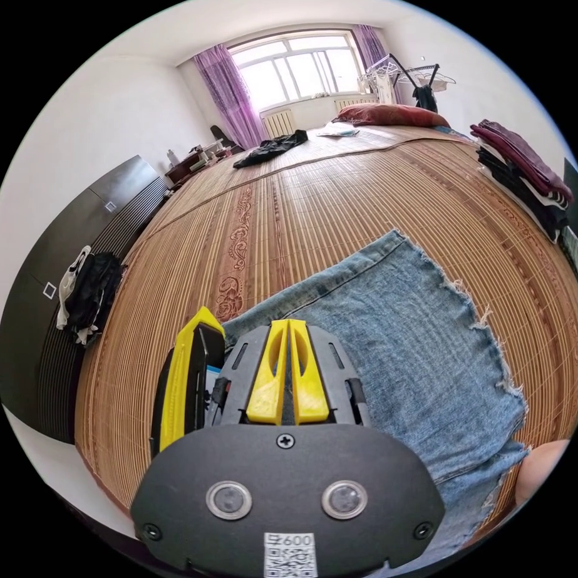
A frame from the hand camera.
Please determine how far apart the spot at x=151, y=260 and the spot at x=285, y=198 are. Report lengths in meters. 0.537 m
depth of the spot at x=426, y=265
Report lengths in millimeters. 217 mm
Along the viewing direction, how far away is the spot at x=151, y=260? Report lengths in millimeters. 544 mm
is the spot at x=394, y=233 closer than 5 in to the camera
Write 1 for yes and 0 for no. 0
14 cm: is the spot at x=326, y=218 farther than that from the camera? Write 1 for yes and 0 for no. 1
